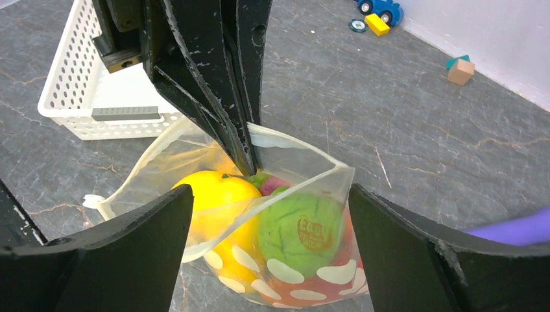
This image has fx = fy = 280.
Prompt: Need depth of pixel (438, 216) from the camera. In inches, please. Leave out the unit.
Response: 15.6

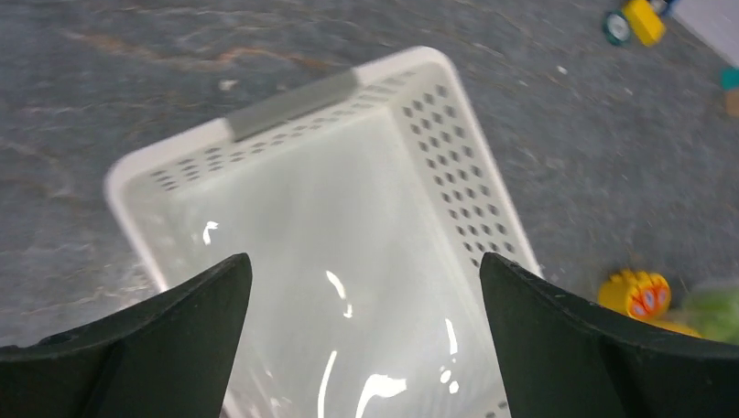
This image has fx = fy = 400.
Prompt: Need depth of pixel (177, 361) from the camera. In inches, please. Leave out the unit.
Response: 3.6

